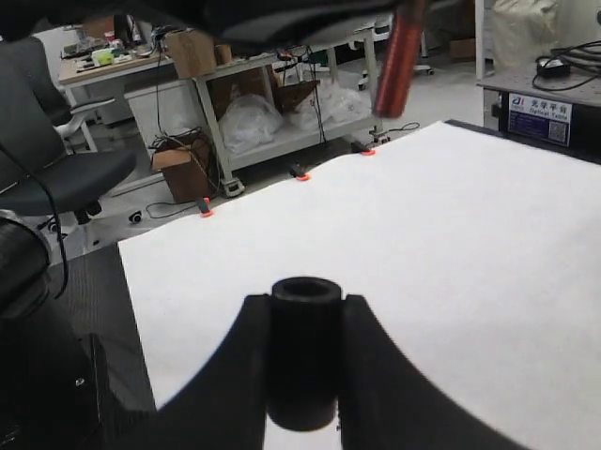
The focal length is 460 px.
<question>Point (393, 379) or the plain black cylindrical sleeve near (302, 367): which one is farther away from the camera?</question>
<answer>plain black cylindrical sleeve near (302, 367)</answer>
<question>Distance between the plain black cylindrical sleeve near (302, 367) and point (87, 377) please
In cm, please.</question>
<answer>38.2</answer>
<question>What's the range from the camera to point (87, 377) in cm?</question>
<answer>41.0</answer>
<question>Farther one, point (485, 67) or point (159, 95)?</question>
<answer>point (485, 67)</answer>
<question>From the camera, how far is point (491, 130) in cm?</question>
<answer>77.8</answer>
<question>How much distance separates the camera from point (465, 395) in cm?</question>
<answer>33.1</answer>
